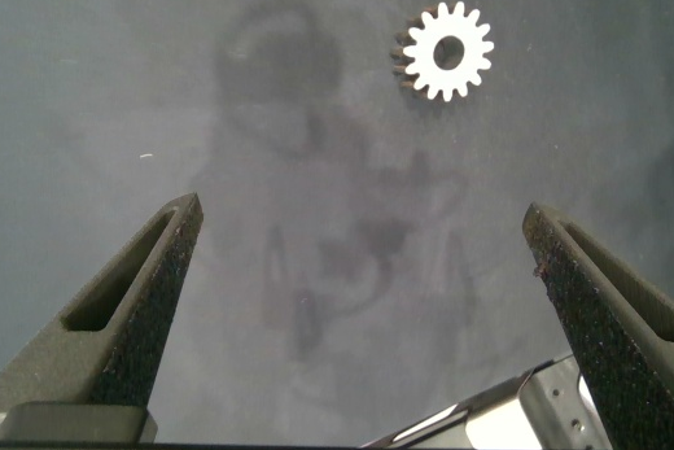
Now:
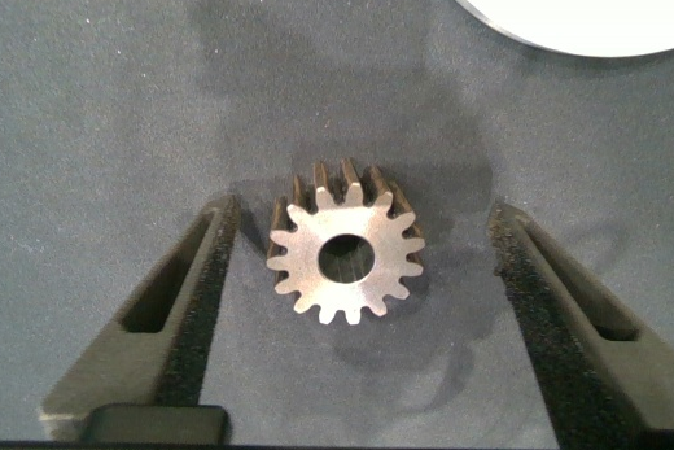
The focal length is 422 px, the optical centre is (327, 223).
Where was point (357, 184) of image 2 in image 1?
[460, 4]
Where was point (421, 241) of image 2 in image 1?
[491, 45]
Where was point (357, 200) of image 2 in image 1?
[459, 13]
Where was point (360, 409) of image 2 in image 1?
[424, 209]
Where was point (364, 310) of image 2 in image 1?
[436, 124]
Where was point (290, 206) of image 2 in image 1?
[422, 14]
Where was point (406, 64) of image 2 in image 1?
out of view
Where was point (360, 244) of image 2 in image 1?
[447, 60]
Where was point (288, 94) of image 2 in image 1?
out of view
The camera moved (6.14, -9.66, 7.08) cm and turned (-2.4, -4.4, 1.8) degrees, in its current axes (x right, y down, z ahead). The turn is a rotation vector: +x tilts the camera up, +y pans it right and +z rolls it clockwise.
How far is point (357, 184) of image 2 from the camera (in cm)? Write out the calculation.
Same point in image 1: (460, 4)
Lens distortion: small
Without the rotation = (460, 4) rotated by (2.4, 4.4, -1.8) degrees = (493, -30)
Shift in y = -30 - 184 = -214 px
Pixels from centre = -30 - 223 = -253 px
Depth = (focal length · move down - pixels from centre · move ahead) / shift = (422 · (-9.66) - (-253) · 7.08) / (-214) = (-4076.52 - (-1791.24)) / (-214) = -2285.28 / (-214) = 10.7 cm
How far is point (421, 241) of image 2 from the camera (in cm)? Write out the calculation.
Same point in image 1: (491, 45)
Lens distortion: small
Without the rotation = (491, 45) rotated by (2.4, 4.4, -1.8) degrees = (527, 11)
Shift in y = 11 - 241 = -230 px
Pixels from centre = 11 - 223 = -212 px
Depth = (focal length · move down - pixels from centre · move ahead) / shift = (422 · (-9.66) - (-212) · 7.08) / (-230) = (-4076.52 - (-1500.96)) / (-230) = -2575.56 / (-230) = 11.2 cm
